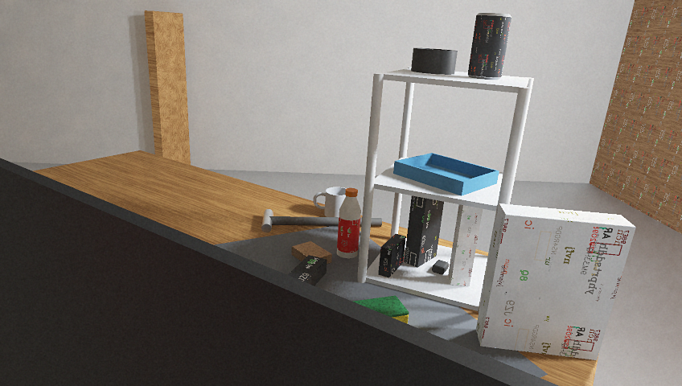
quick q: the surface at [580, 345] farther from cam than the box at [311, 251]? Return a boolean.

False

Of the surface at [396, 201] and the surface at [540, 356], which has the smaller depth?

The surface at [540, 356]

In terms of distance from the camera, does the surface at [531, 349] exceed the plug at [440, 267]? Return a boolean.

False

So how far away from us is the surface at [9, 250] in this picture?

Roughly 72.6 centimetres

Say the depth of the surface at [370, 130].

Roughly 92.1 centimetres

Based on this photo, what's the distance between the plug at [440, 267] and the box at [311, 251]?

Roughly 30.5 centimetres

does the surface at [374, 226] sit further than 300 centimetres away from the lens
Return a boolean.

False

